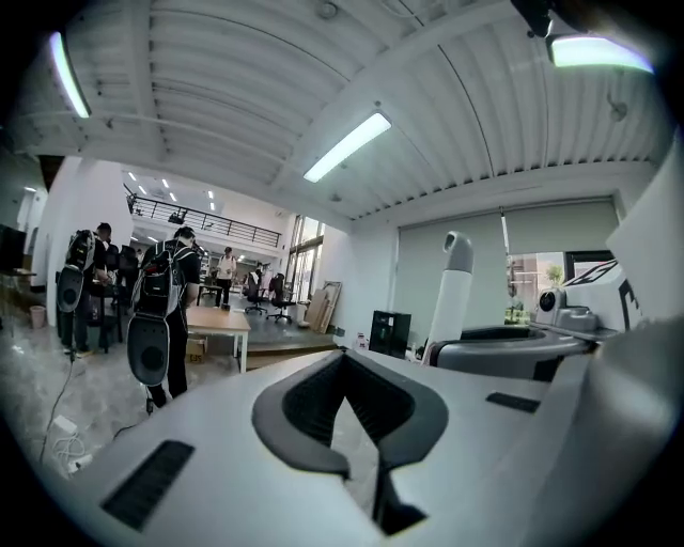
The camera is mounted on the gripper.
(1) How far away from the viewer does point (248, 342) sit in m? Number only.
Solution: 2.34
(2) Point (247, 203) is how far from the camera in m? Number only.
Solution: 4.52
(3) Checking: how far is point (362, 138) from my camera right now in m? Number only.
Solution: 1.16
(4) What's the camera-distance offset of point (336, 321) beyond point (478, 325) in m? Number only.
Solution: 1.91
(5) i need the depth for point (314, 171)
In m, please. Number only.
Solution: 1.67
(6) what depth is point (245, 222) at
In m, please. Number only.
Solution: 4.64
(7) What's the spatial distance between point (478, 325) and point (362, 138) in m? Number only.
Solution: 2.58
